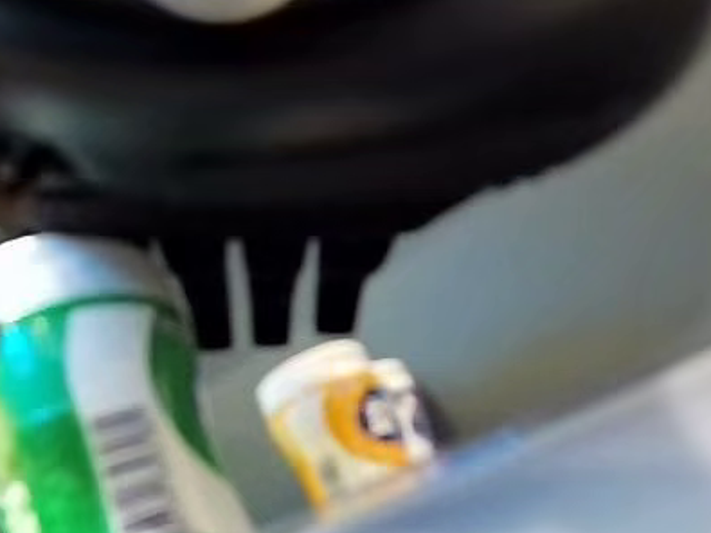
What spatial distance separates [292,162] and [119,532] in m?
0.050

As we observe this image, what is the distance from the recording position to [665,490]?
52 millimetres

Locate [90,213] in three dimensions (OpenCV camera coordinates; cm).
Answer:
(-3.4, -0.7, 6.6)

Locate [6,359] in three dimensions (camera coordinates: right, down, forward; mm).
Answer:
(-50, 13, 70)

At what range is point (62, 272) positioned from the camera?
0.253ft

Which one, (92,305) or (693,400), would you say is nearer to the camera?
(693,400)

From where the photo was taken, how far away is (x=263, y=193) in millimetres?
66

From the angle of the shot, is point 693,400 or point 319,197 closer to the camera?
point 693,400

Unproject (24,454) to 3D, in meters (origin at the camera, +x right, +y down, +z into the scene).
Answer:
(-0.045, 0.025, 0.065)

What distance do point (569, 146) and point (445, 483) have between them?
0.042m

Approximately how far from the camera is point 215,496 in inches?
2.80

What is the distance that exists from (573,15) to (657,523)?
0.046 metres

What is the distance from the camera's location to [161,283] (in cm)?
8.5

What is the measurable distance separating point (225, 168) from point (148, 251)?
0.032 m

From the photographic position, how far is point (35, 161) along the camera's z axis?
0.057 m

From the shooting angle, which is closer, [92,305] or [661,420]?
[661,420]

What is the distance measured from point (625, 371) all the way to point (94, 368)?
8.55 inches

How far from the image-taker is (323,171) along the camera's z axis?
6.5 cm

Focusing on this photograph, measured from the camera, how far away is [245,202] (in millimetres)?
67

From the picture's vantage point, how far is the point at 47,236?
0.249ft
